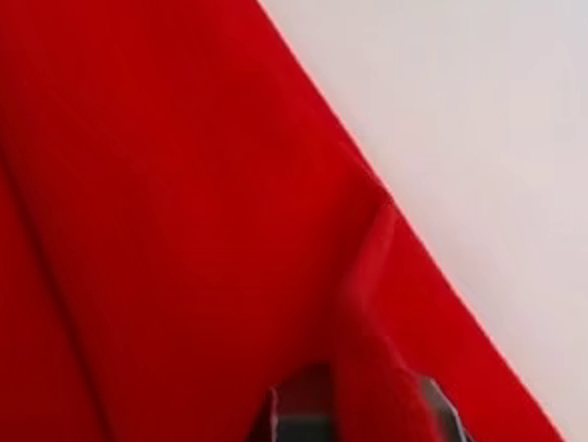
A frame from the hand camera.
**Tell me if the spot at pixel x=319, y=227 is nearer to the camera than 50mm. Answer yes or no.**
No.

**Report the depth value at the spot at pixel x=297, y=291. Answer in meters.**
About 0.100m.

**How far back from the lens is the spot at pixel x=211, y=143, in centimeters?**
About 11.7cm.

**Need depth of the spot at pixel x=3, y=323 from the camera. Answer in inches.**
About 4.3in.

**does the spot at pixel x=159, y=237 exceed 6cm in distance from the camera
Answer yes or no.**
Yes.

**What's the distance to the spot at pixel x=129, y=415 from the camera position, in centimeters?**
About 9.8cm.

